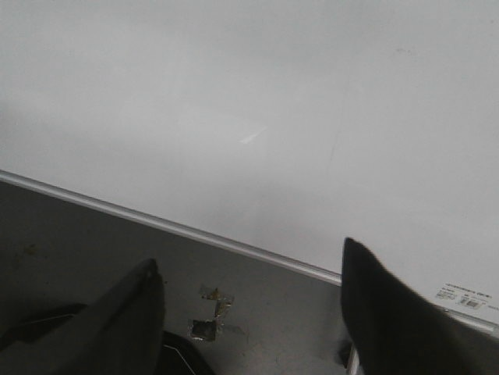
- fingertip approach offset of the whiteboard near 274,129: 0.219 m
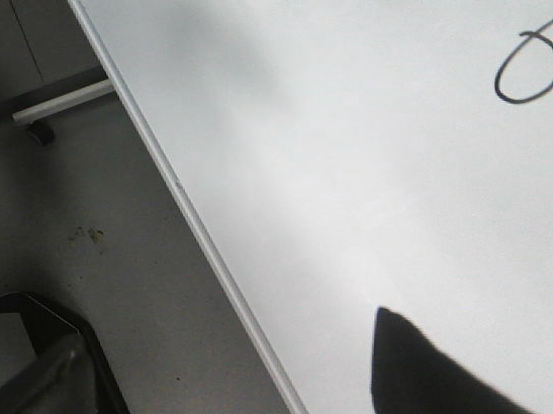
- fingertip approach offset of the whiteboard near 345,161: 0.252 m
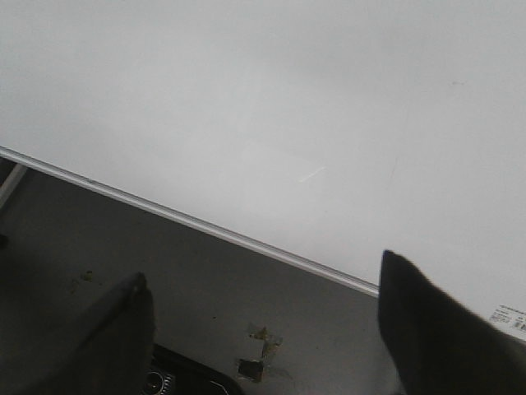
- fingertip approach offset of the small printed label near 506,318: 0.261 m
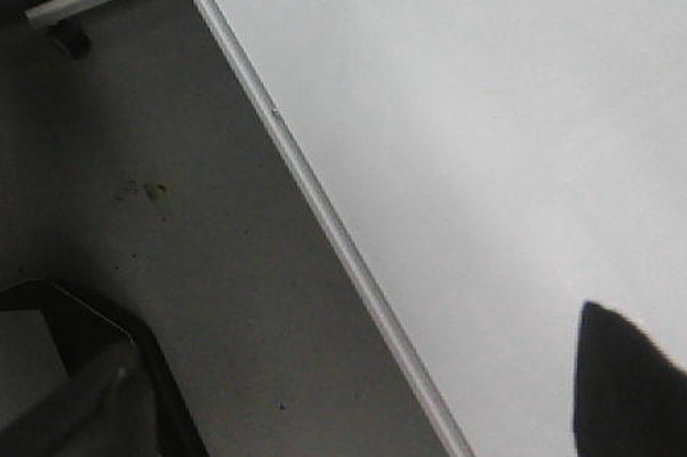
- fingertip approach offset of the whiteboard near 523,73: 0.255 m
